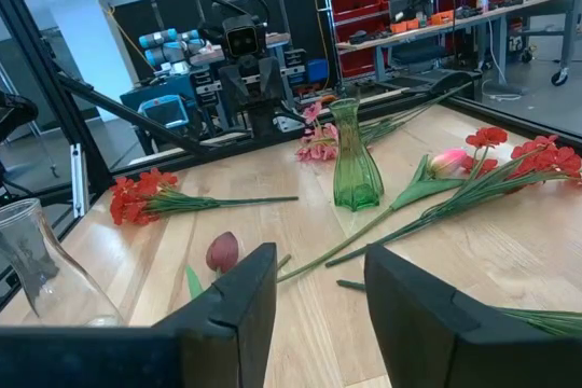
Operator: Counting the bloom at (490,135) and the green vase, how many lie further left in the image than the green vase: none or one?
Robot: none
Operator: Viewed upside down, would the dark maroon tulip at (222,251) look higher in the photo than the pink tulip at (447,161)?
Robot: yes
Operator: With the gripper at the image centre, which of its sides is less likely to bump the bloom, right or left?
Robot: left
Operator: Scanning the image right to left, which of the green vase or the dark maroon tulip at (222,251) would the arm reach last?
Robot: the dark maroon tulip
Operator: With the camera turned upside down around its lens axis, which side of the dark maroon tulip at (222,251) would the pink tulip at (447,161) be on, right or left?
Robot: left
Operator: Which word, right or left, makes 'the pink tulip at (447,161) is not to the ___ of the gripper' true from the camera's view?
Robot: left
